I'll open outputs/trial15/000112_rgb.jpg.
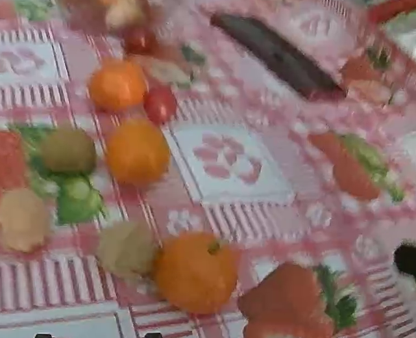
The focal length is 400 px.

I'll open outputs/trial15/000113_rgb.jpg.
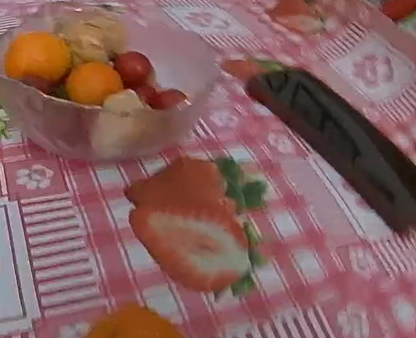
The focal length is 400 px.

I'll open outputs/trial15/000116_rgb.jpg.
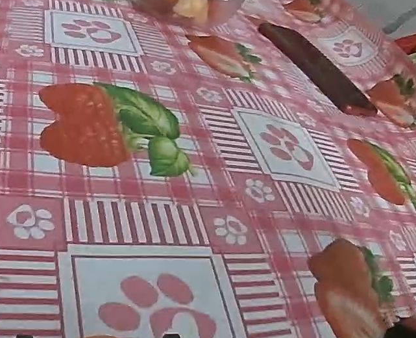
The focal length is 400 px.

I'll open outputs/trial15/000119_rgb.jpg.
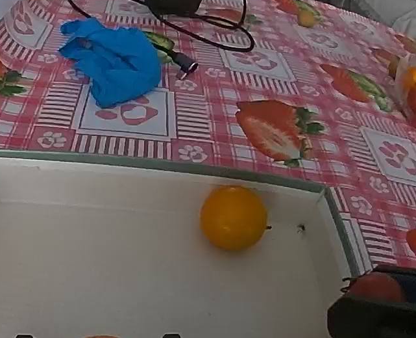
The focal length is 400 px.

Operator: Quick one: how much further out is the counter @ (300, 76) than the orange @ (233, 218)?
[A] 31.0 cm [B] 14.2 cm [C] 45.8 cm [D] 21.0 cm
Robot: [D]
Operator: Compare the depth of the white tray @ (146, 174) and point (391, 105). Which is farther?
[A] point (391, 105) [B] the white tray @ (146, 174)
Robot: [A]
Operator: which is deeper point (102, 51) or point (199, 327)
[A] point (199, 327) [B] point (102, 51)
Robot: [B]
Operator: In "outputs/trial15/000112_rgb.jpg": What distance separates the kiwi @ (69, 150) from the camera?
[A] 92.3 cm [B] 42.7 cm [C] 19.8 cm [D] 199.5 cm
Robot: [C]
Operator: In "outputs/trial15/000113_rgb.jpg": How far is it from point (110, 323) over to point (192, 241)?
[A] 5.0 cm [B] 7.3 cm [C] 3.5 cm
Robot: [B]
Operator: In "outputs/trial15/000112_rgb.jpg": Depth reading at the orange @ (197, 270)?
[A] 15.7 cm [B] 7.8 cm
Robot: [A]
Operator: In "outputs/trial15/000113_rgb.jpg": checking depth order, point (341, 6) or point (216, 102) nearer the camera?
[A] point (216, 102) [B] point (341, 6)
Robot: [A]
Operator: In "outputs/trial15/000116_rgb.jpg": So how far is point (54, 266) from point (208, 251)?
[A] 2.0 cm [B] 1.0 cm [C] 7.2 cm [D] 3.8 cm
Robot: [C]
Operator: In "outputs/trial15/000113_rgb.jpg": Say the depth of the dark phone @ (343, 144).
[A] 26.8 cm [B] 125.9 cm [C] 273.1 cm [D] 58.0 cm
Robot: [A]
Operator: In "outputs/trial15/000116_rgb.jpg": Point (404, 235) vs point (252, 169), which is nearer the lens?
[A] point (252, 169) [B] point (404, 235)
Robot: [A]
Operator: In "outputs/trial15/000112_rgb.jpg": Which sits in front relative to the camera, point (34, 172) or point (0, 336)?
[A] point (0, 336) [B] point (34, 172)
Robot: [A]
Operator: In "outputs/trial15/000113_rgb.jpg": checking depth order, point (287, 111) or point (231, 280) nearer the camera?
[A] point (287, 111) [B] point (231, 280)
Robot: [B]
